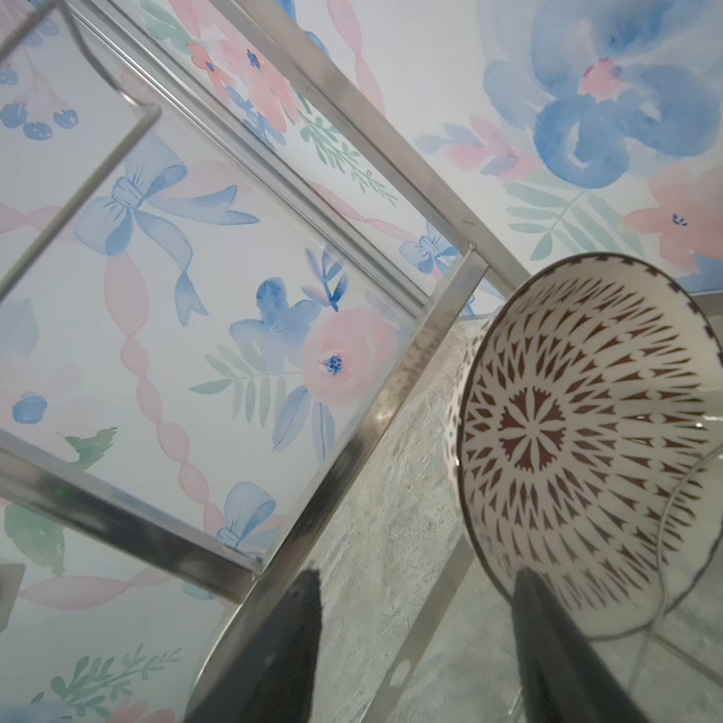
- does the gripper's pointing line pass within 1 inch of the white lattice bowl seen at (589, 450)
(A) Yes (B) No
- (B) No
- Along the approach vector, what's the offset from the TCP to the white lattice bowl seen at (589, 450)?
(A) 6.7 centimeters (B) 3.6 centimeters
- (A) 6.7 centimeters
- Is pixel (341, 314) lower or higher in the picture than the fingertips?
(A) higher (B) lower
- (A) higher
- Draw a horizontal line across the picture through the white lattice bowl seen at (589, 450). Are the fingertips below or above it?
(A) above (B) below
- (B) below
